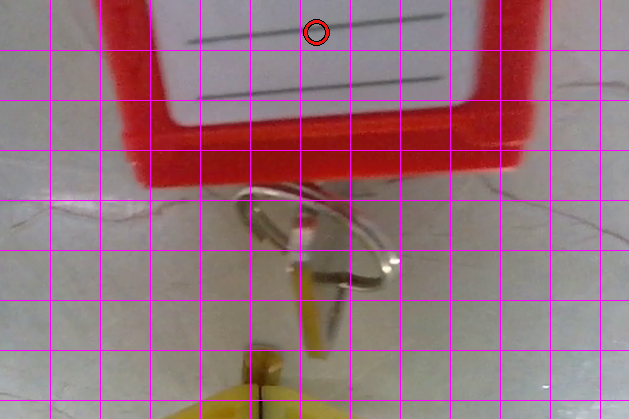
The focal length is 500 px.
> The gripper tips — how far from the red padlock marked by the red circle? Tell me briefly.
Around 2.8 inches, I'd say.
